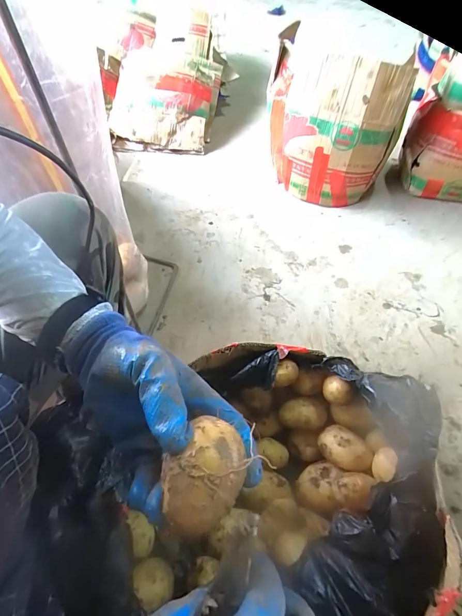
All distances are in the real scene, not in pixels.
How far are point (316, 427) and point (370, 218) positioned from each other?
2.433 feet

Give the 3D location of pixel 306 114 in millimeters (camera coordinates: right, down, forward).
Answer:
(220, -563, 980)

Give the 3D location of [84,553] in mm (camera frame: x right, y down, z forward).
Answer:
(-163, 273, 375)

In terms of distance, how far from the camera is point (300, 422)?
603mm

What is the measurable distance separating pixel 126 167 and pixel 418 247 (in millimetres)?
1055

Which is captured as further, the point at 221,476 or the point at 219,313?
the point at 219,313

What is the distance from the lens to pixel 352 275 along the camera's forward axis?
91.3cm

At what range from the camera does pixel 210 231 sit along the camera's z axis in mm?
1025

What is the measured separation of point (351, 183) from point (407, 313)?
452 mm

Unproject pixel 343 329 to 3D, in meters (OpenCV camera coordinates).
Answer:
(0.273, 0.052, 0.813)

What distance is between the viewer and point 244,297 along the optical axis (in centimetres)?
88.2

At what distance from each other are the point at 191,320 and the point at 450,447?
0.614 m

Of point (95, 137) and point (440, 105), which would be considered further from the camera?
point (440, 105)

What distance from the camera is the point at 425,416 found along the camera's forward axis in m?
0.458

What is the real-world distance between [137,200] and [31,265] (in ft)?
2.805

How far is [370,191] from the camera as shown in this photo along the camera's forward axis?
115.9cm

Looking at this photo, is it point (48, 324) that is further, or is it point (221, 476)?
point (48, 324)

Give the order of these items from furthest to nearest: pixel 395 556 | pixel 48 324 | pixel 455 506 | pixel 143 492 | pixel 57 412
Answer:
pixel 455 506
pixel 57 412
pixel 395 556
pixel 48 324
pixel 143 492

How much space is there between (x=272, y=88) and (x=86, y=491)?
1141 mm

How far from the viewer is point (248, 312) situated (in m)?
0.842

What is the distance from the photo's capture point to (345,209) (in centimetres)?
108.2

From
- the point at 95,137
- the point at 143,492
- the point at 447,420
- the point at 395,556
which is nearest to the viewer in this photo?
the point at 143,492

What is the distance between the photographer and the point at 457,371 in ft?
2.464
